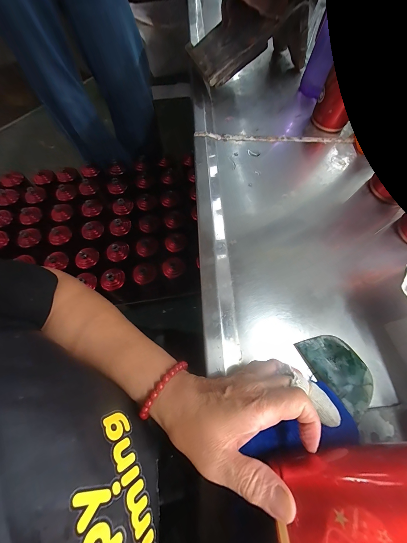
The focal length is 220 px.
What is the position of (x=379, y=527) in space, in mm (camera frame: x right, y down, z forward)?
(107, 155, 136)

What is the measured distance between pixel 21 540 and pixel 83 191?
3.231 ft

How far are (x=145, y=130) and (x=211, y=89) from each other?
0.774m

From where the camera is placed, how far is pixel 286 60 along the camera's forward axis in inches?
22.98

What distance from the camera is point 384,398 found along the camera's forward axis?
10.77 inches

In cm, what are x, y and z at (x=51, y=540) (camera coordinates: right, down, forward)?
(-7.6, 13.5, 12.0)

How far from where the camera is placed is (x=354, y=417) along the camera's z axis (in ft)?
0.825

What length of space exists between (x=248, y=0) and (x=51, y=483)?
2.546 ft

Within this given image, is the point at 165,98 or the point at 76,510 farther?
the point at 165,98

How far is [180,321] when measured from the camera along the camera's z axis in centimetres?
103.2

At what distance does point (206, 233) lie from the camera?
13.61 inches

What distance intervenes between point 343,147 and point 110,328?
57.0cm

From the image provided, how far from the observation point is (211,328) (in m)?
0.290

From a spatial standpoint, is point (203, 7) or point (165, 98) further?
point (165, 98)

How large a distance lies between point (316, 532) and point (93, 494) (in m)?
0.142

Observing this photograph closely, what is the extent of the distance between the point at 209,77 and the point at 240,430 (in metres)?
0.619

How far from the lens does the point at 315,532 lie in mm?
145

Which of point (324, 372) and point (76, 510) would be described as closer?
point (76, 510)

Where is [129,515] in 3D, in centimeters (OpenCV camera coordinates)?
(-4.7, 15.5, 14.9)

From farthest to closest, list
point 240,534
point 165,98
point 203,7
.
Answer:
1. point 165,98
2. point 203,7
3. point 240,534

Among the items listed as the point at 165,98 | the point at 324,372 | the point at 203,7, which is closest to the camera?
the point at 324,372

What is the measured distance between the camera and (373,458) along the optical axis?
0.567ft

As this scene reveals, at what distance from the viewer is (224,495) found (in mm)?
223
